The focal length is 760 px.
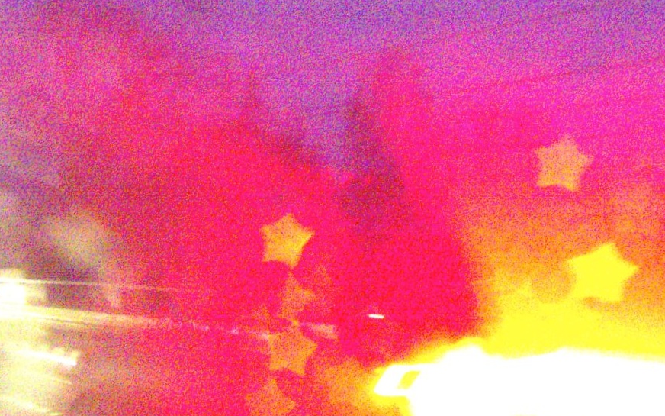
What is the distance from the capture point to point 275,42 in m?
2.31

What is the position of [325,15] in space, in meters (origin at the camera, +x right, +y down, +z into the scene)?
(-0.02, -0.51, 2.10)

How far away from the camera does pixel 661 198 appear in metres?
2.41

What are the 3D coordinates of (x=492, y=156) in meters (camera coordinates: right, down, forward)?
(0.53, -0.16, 2.50)

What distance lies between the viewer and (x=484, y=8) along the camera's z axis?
4.35ft

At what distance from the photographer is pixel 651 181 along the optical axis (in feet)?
7.77

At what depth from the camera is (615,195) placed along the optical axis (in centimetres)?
251

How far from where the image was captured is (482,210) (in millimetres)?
2955

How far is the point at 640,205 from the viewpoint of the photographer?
7.87 feet

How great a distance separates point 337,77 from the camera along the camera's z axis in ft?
7.43

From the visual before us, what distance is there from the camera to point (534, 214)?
10.3ft
